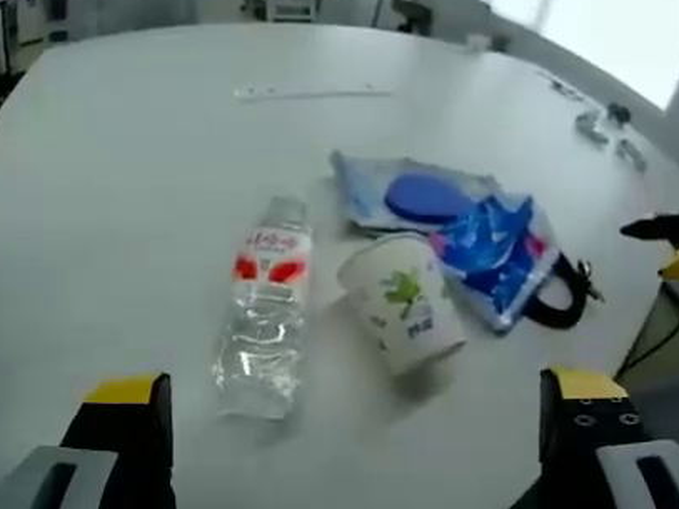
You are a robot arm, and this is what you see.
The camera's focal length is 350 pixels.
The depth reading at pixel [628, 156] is 32 inches.
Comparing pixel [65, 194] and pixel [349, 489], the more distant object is pixel [65, 194].
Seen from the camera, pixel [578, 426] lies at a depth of 3 inches.
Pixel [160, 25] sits 33 inches from the camera.
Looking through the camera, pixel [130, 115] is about 16 inches away.
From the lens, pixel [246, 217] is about 12 inches away.
